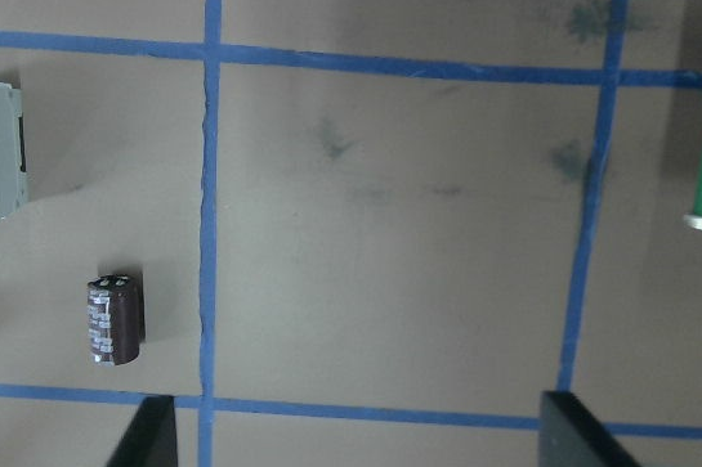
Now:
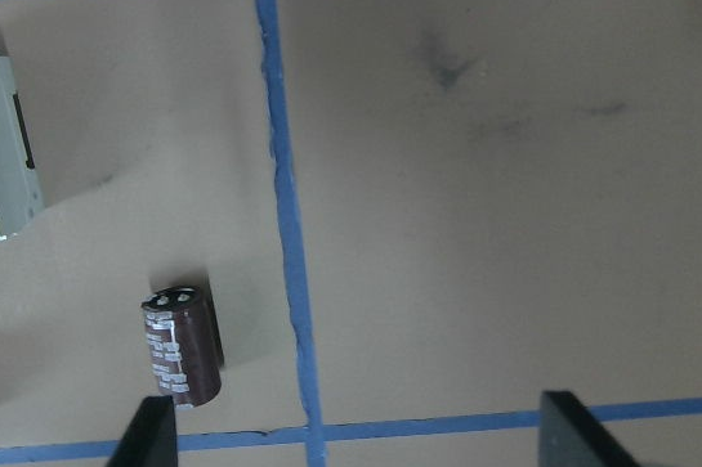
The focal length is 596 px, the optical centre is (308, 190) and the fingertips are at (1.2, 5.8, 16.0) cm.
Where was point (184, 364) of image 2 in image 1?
[112, 331]
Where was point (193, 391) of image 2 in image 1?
[116, 353]
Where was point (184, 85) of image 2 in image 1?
[145, 129]
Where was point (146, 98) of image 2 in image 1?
[116, 134]
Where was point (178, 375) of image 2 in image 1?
[106, 338]
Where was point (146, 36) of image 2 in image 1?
[122, 90]
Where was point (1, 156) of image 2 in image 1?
[4, 160]
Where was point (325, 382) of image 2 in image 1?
[219, 364]
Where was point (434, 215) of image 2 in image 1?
[315, 249]
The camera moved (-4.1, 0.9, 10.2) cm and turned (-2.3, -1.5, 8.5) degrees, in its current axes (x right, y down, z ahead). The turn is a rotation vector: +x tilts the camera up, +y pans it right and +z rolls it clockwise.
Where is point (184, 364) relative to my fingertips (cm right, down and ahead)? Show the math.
Same point in image 1: (112, 331)
Lens distortion: small
Corrected for the turn = (112, 331) rotated by (2.3, 1.5, -8.5) degrees = (152, 331)
Disparity in y = 331 - 364 = -33 px
Pixels from centre = 331 - 190 = 141 px
Depth = (focal length * move down - pixels from centre * move ahead) / disparity = (596 * 0.9 - 141 * 10.2) / (-33) = (536.4 - 1438.2) / (-33) = -901.8 / (-33) = 27.3 cm
Right of the camera = (x - centre x) * depth / focal length = (184 - 308) * 27.3 / 596 = -5.7 cm
Down from the camera = (y - centre y) * depth / focal length = (364 - 190) * 27.3 / 596 = 8.0 cm
Offset = (right, down, depth) - fingertips = (-5.7, 8.0, 27.3) - (1.2, 5.8, 16.0) = (-6.9, 2.2, 11.3) cm
Is that point where the fingertips would close? no
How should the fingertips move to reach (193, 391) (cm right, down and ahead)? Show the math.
Same point in image 1: (116, 353)
Lens distortion: small
Corrected for the turn = (116, 353) rotated by (2.3, 1.5, -8.5) degrees = (159, 351)
Disparity in y = 351 - 391 = -40 px
Pixels from centre = 351 - 190 = 161 px
Depth = (focal length * move down - pixels from centre * move ahead) / disparity = (596 * 0.9 - 161 * 10.2) / (-40) = (536.4 - 1642.2) / (-40) = -1105.8 / (-40) = 27.6 cm
Right of the camera = (x - centre x) * depth / focal length = (193 - 308) * 27.6 / 596 = -5.3 cm
Down from the camera = (y - centre y) * depth / focal length = (391 - 190) * 27.6 / 596 = 9.3 cm
Offset = (right, down, depth) - fingertips = (-5.3, 9.3, 27.6) - (1.2, 5.8, 16.0) = (-6.5, 3.5, 11.6) cm
Is that point where the fingertips would close? no
